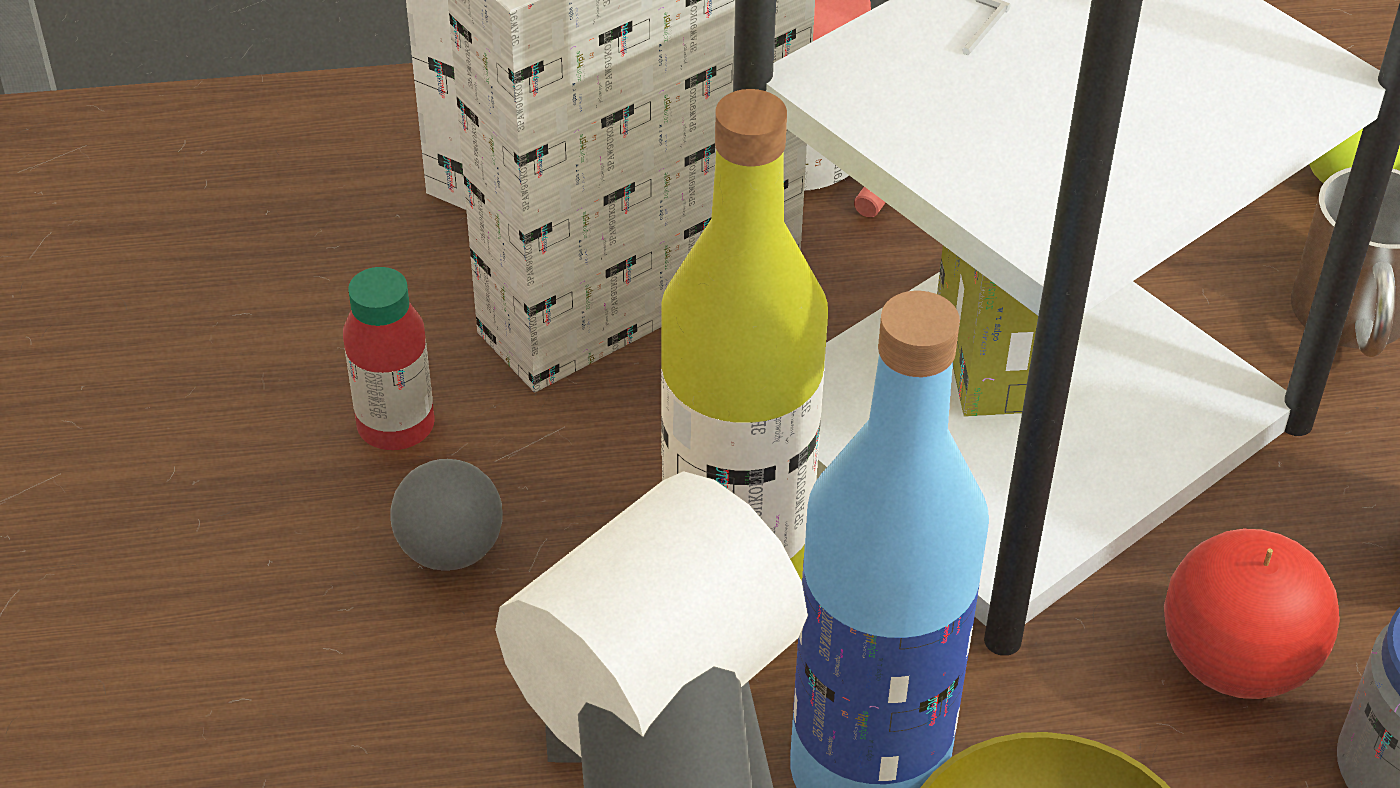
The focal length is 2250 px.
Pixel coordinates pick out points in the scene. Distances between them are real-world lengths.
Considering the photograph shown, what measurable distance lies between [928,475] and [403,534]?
0.333m

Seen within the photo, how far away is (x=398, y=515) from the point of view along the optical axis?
3.696 ft

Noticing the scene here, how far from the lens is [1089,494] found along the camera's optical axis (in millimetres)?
1172

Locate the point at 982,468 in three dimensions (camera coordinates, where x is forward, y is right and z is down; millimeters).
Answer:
(1183, 148, 39)

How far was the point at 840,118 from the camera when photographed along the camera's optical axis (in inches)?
40.76

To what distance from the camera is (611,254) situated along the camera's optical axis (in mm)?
1208

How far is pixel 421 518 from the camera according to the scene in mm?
1117

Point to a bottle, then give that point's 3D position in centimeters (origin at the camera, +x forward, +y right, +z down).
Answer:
(747, 334), at (99.2, 2.1, -2.6)

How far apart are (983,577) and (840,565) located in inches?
8.99

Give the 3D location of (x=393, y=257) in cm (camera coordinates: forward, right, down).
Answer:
(131.4, -17.9, -8.0)

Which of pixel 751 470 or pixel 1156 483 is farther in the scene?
pixel 1156 483

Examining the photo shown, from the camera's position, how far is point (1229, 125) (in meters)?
1.034

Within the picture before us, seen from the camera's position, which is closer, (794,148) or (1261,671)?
(1261,671)

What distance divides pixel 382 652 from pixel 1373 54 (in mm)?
763

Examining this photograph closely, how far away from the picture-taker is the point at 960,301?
47.19 inches

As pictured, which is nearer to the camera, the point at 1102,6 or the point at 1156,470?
the point at 1102,6

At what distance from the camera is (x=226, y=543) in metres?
1.166

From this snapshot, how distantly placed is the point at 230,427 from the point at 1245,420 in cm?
54.8
